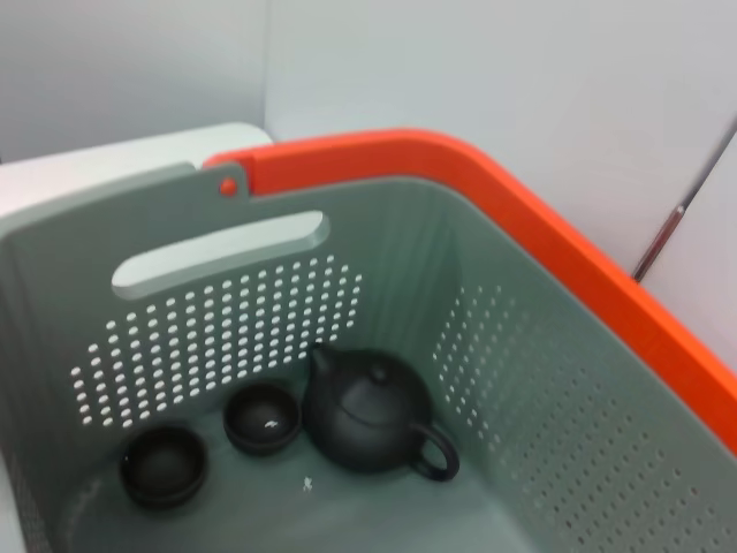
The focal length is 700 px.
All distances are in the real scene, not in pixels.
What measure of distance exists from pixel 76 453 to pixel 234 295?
12.0 cm

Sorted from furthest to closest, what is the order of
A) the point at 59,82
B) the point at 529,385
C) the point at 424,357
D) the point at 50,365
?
the point at 59,82
the point at 424,357
the point at 529,385
the point at 50,365

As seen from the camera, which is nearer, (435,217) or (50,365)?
(50,365)

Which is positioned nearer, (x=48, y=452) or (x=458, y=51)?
(x=48, y=452)

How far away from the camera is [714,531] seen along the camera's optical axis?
1.012 ft

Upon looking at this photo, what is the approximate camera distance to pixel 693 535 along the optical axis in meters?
0.319

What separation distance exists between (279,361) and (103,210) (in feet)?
0.572

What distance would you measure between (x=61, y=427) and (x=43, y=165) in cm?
29.6

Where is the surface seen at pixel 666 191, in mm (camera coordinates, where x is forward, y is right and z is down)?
(325, 134, -41)

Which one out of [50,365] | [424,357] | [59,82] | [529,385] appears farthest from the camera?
[59,82]

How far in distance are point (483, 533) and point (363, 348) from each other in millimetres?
134

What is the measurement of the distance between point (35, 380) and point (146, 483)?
10.5cm

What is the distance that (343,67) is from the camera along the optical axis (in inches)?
21.04

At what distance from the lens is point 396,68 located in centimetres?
48.0

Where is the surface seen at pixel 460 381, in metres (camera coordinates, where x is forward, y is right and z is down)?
(0.429, 0.052, 0.063)

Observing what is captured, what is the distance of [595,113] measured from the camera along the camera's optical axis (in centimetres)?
34.9

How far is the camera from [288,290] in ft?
1.297

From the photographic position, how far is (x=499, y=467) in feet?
1.395

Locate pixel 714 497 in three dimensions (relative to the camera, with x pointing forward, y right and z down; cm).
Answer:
(30.3, 14.6, 9.4)

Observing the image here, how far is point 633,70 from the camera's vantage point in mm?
325

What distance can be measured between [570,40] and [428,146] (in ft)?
0.284

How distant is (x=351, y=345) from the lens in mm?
452

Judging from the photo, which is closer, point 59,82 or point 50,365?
point 50,365
